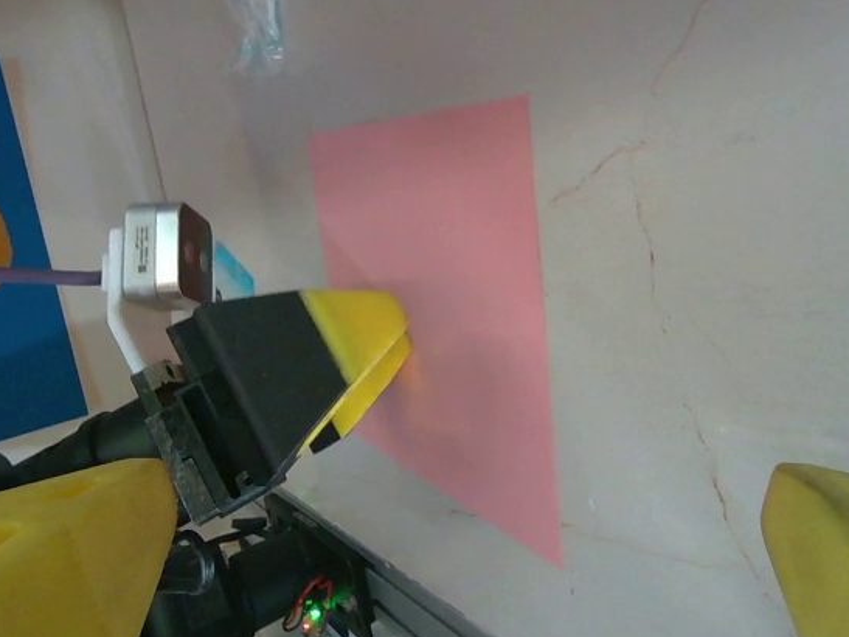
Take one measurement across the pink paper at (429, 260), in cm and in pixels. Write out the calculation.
Actual size ~ 19.4 cm
Edges: (418, 117), (448, 495)
Size in the image = sqrt((448 - 418)**2 + (495 - 117)**2) = 379 px
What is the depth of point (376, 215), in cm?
32.3
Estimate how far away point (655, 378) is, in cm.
19.8
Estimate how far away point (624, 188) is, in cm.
19.2
